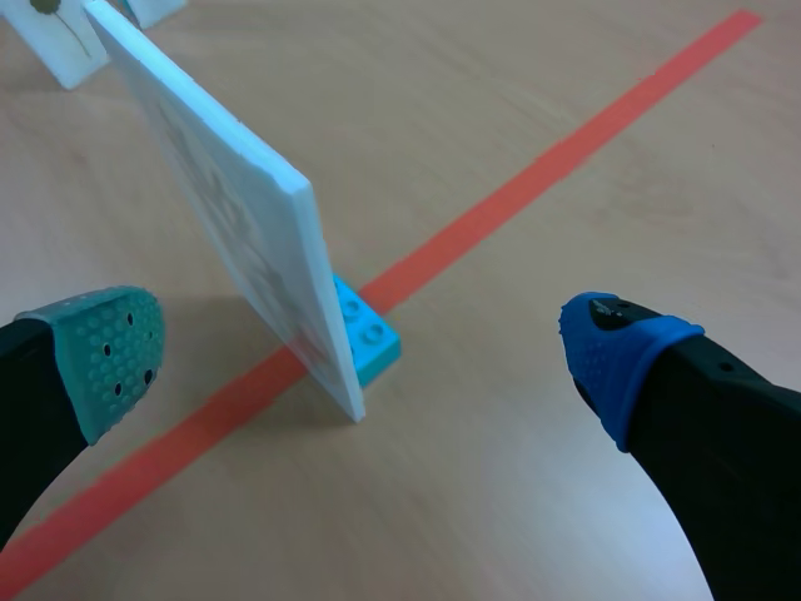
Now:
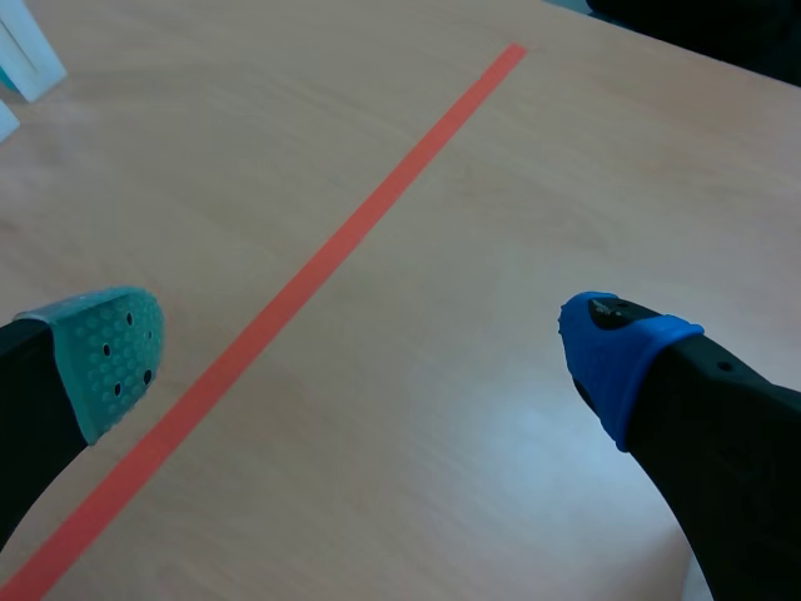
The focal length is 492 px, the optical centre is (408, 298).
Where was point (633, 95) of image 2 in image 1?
out of view
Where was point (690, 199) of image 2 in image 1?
out of view
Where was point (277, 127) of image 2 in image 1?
[399, 84]
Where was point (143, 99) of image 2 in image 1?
[257, 37]
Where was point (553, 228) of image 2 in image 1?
[768, 280]
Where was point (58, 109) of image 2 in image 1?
[169, 40]
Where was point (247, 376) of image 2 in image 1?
[282, 403]
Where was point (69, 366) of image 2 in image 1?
on the gripper
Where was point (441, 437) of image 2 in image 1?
[530, 574]
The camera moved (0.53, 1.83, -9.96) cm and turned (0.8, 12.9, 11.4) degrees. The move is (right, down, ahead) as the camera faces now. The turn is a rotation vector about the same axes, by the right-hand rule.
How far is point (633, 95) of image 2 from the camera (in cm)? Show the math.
Match in image 1: out of view, so can't triangulate
Estimated depth ≈ 45.5 cm
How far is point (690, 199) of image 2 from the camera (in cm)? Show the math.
Match in image 1: out of view, so can't triangulate
Estimated depth ≈ 39.0 cm
